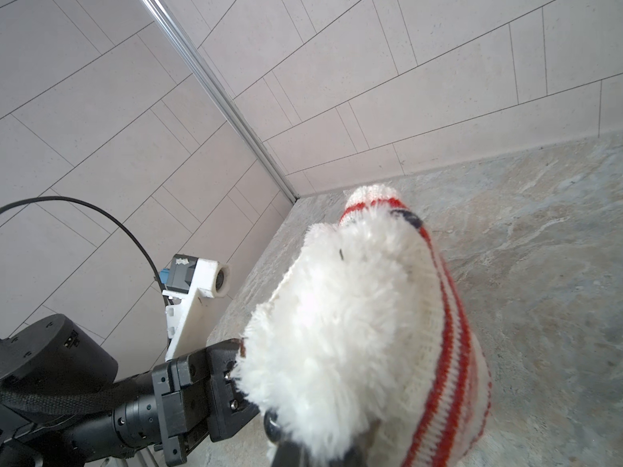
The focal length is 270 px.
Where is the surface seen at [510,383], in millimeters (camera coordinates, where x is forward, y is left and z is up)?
(281, -215, -152)

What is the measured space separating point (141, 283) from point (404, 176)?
2.234 ft

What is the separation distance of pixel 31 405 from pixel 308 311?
231mm

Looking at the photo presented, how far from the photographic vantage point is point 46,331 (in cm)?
19.3

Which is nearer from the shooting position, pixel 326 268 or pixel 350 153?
pixel 326 268

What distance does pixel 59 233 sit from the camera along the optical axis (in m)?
0.554

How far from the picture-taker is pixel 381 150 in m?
0.670

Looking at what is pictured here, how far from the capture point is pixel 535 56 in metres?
0.427

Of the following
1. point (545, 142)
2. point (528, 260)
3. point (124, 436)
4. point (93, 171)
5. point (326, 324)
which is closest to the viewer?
point (326, 324)

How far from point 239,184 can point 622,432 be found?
0.834 metres

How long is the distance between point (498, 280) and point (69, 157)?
0.813m

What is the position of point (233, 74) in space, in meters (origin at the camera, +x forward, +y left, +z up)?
(0.731, 0.204, 0.383)

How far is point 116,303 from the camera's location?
61.0 centimetres

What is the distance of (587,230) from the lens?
0.345 m

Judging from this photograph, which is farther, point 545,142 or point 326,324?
point 545,142

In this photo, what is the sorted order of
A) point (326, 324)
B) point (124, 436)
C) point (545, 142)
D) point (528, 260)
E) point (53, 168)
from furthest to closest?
point (53, 168)
point (545, 142)
point (528, 260)
point (124, 436)
point (326, 324)

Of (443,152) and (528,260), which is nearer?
(528,260)

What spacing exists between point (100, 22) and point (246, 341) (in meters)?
0.831

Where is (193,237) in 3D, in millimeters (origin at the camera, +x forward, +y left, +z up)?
(735, 320, -14)

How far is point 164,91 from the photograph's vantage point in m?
0.703

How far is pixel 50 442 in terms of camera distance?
20.3 centimetres

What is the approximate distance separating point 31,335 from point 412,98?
24.75 inches

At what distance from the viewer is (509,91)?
1.542ft
